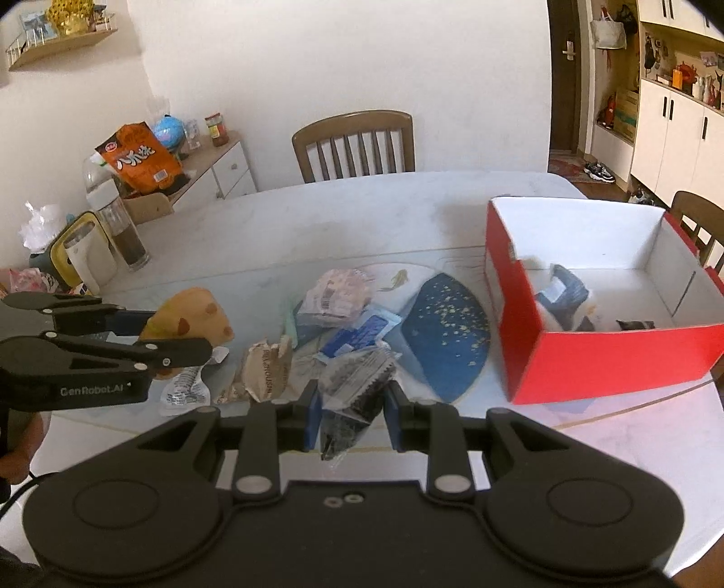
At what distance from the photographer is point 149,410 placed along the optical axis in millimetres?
352

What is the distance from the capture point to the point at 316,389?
0.122m

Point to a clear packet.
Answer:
(355, 385)

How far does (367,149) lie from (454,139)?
1.163 feet

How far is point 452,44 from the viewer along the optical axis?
0.911 metres

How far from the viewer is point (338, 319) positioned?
0.372 metres

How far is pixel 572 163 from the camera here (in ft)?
7.543

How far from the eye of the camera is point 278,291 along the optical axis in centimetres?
47.2

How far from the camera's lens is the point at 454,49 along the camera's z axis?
0.926m

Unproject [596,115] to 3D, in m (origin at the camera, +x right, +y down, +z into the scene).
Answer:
(2.126, -1.705, 2.019)

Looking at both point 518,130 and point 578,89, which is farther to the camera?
point 578,89

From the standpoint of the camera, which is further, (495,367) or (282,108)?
(282,108)

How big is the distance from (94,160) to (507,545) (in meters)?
1.114

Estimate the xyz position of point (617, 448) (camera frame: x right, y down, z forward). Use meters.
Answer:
(0.252, 0.133, 0.228)

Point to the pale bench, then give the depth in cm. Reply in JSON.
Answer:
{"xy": [362, 217], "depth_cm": 58.0}

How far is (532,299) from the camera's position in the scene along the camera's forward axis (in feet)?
0.774

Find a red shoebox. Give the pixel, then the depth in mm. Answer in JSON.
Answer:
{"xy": [602, 362], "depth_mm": 223}

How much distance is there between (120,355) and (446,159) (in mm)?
1381

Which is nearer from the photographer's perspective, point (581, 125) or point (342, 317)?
point (342, 317)

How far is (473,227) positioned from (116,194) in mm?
673
